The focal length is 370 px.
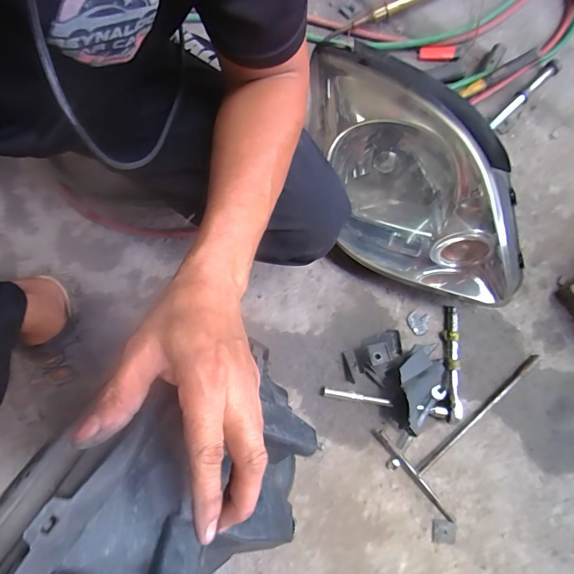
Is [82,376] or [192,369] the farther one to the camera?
[82,376]

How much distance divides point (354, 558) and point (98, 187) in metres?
0.762

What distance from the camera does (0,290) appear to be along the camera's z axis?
47.5 cm

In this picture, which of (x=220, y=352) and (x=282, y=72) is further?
(x=282, y=72)

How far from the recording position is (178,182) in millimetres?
430

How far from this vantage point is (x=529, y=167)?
0.704 metres

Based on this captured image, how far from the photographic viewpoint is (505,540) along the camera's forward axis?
59.1 cm

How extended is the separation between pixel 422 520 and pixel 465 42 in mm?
872

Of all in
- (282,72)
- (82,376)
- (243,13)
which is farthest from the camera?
(82,376)

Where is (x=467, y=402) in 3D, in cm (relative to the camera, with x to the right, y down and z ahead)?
(30.0, 19.2, 62.1)

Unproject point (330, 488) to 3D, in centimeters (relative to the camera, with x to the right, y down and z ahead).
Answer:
(7.0, 32.4, 60.0)

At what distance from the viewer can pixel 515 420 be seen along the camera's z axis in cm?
61.6

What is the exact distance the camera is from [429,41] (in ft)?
2.374

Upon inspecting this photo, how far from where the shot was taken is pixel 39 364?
550 mm

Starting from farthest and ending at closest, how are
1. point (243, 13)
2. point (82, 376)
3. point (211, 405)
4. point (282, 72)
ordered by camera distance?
point (82, 376) > point (282, 72) > point (243, 13) > point (211, 405)

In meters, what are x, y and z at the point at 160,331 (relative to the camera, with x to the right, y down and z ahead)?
(-0.080, 0.028, 0.236)

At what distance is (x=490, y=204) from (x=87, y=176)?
670 millimetres

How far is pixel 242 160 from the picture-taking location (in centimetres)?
32.1

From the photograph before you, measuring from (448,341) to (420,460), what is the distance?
0.201m

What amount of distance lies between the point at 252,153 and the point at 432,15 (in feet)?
2.190

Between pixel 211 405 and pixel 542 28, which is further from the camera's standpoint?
pixel 542 28

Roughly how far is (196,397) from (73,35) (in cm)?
23.9

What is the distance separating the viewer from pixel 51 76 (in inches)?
8.82
